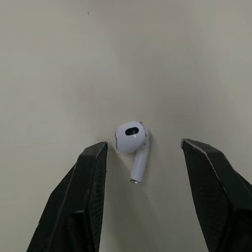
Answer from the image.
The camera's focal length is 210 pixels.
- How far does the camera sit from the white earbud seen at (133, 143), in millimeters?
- 95 mm.
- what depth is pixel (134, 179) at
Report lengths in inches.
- 4.0 in.
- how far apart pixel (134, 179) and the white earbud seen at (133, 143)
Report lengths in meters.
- 0.019 m.
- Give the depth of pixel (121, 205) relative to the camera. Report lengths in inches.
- 4.0 in.
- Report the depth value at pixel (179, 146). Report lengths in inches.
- 4.2 in.
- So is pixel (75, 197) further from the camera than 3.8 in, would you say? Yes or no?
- No.
